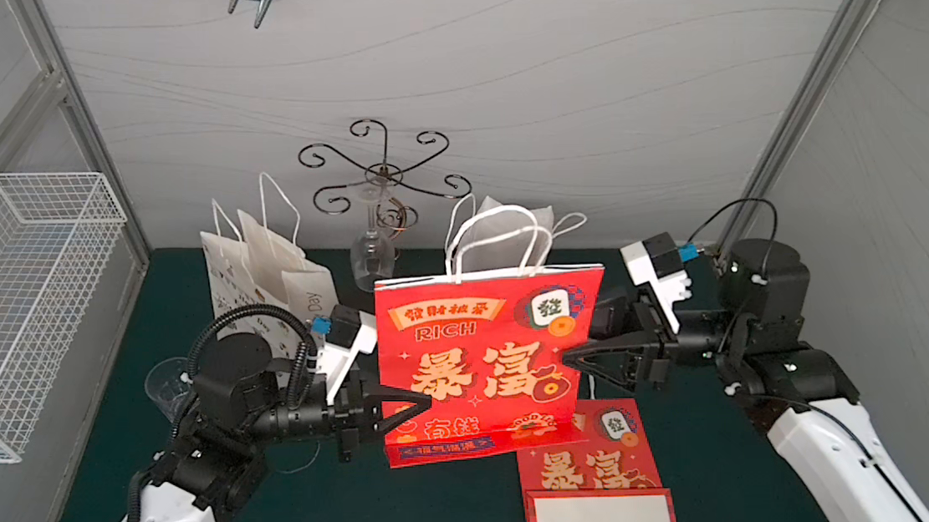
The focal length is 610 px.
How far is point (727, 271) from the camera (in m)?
0.58
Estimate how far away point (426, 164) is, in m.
0.92
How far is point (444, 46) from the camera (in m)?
0.92
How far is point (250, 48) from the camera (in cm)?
93.3
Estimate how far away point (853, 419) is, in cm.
50.0
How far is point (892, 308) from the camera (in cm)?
83.6
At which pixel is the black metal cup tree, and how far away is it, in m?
(384, 180), 0.889 m
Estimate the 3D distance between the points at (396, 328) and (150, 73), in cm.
69.3
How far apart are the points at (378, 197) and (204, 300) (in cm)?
34.2
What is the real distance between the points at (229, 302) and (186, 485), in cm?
46.7
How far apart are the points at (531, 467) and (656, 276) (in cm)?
46.2
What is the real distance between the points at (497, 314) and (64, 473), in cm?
80.5
